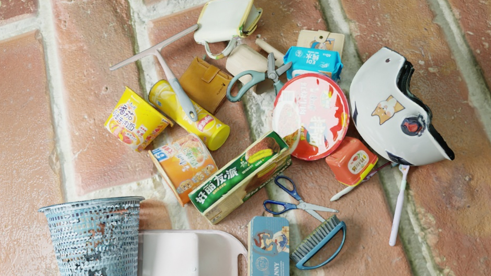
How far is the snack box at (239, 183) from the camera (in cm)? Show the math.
Endpoints: (198, 211), (285, 142)
Actual size ~ 24.9 cm
Apparent size = sqrt((285 - 198)**2 + (211 - 142)**2) = 111 px
Focal length ~ 480 px
Depth = focal length * actual size / apparent size = 480 * 24.9 / 111 = 107.7 cm
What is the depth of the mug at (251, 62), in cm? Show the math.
Endpoints: (227, 57), (269, 89)
Actual size ~ 13.0 cm
Apparent size = sqrt((269 - 227)**2 + (89 - 57)**2) = 53 px
Depth = focal length * actual size / apparent size = 480 * 13.0 / 53 = 117.7 cm
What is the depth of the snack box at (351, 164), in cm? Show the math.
Endpoints: (366, 146), (335, 179)
Actual size ~ 9.9 cm
Apparent size = sqrt((366 - 335)**2 + (179 - 146)**2) = 45 px
Depth = focal length * actual size / apparent size = 480 * 9.9 / 45 = 105.6 cm
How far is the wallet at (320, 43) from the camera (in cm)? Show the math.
Endpoints: (298, 35), (343, 46)
Actual size ~ 11.5 cm
Apparent size = sqrt((343 - 298)**2 + (46 - 35)**2) = 46 px
Depth = focal length * actual size / apparent size = 480 * 11.5 / 46 = 120.0 cm
